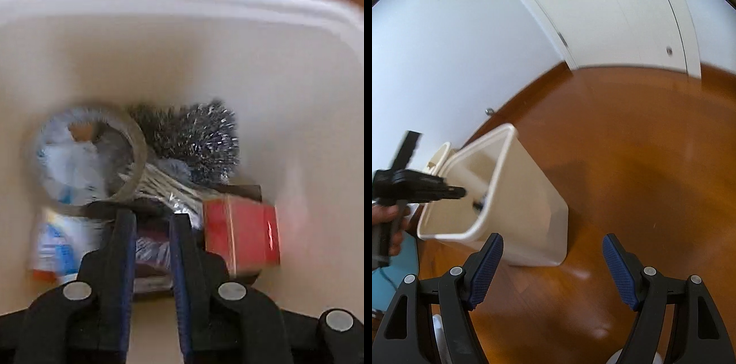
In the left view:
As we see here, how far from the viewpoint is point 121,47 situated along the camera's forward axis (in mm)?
169

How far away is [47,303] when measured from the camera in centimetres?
7.1

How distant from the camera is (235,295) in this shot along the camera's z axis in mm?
79

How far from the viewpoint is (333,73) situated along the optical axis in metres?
0.173

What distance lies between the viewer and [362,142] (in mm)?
160

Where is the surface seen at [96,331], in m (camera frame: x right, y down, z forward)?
(-0.018, 0.033, 0.070)

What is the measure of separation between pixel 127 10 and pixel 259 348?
0.457 feet

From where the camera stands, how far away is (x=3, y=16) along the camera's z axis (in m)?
0.128

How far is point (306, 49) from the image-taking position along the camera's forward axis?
0.171 meters

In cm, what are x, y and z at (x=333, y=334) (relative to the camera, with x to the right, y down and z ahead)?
(3.2, 3.3, 6.5)

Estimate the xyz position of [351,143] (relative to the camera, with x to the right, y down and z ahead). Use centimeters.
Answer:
(8.8, -1.7, 16.7)

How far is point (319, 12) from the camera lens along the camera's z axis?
0.151 meters

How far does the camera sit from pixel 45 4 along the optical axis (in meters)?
0.130
